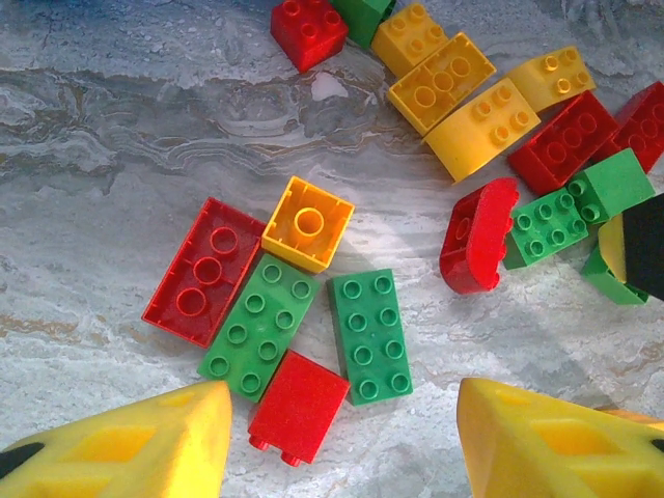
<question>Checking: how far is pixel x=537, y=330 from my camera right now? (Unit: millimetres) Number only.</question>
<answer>242</answer>
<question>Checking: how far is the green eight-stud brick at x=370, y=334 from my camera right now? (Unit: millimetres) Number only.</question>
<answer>201</answer>
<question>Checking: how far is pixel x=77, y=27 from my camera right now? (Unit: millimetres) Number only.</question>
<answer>217</answer>
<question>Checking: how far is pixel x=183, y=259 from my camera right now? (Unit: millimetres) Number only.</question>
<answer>189</answer>
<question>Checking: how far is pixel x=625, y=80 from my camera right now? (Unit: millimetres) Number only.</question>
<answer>288</answer>
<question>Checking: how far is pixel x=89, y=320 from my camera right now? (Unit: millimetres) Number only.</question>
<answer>195</answer>
